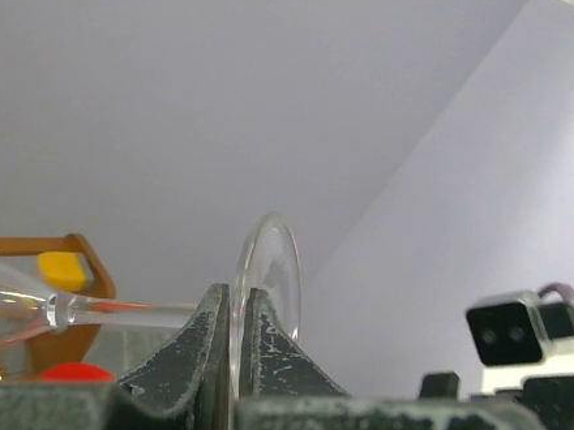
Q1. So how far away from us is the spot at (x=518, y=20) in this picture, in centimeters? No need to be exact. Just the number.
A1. 93

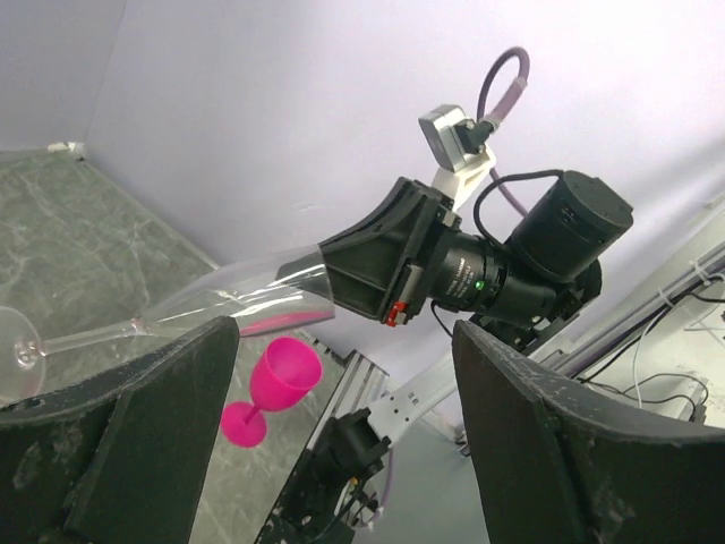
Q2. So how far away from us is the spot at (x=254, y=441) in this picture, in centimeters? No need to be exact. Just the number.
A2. 66

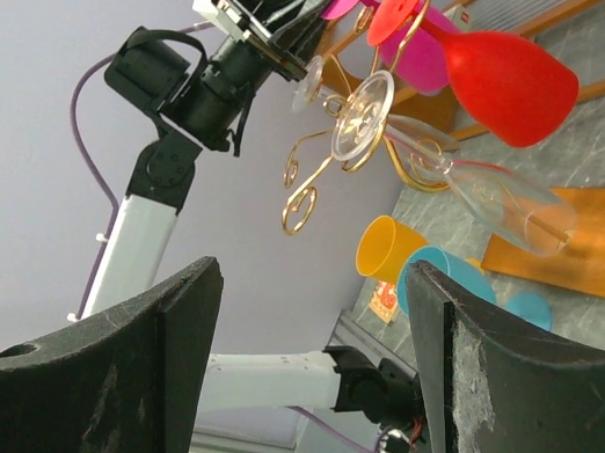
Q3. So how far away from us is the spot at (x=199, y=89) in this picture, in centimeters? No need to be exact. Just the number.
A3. 46

